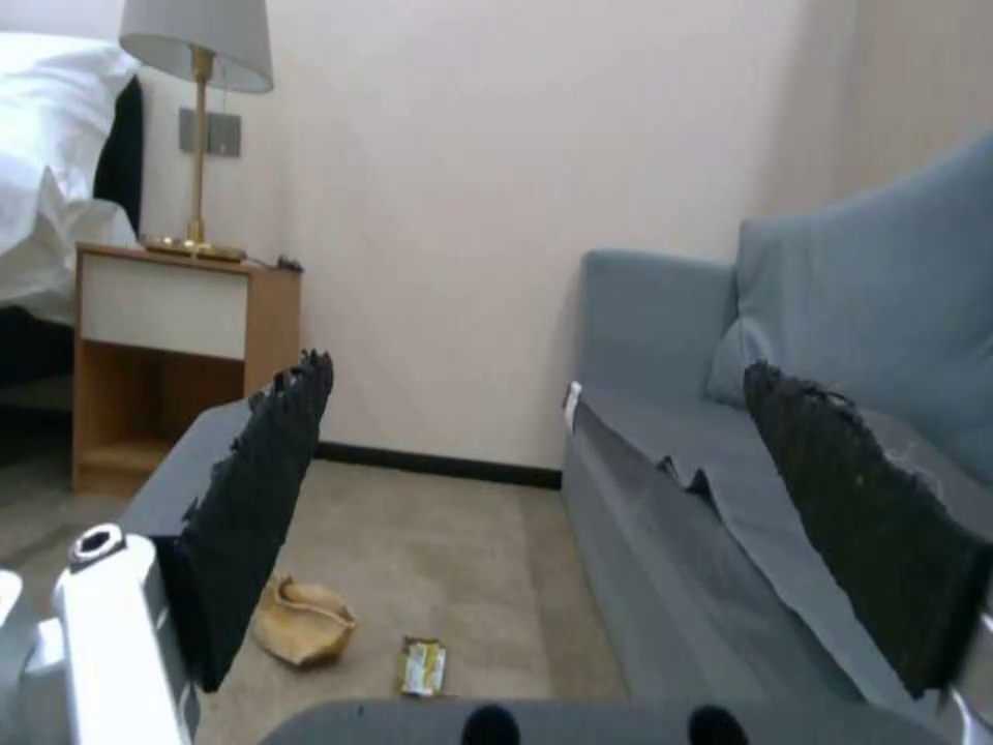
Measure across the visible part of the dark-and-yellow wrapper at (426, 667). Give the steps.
Actual size ≈ 7.4 cm
Opposite edges: (398, 664), (445, 670)
Size in pixels = sqrt((445 - 398)^2 + (670 - 664)^2) = 47 px
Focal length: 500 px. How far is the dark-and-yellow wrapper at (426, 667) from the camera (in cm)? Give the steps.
Distance = focal length * actual size / size in pixels = 500 * 7.4 / 47 = 78.7 cm
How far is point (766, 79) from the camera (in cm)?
152.7
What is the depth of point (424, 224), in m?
1.56
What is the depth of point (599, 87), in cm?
152.4
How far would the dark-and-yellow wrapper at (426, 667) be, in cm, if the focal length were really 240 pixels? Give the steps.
Distance = focal length * actual size / size in pixels = 240 * 7.4 / 47 = 37.8 cm
